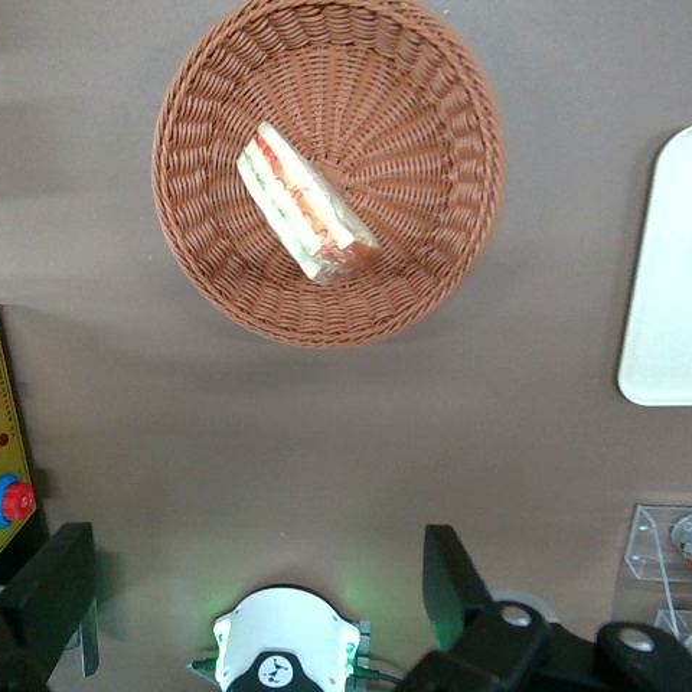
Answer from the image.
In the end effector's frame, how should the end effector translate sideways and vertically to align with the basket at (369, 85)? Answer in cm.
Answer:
6.9 to the right, 22.5 up
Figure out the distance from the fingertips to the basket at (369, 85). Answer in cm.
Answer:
42.3
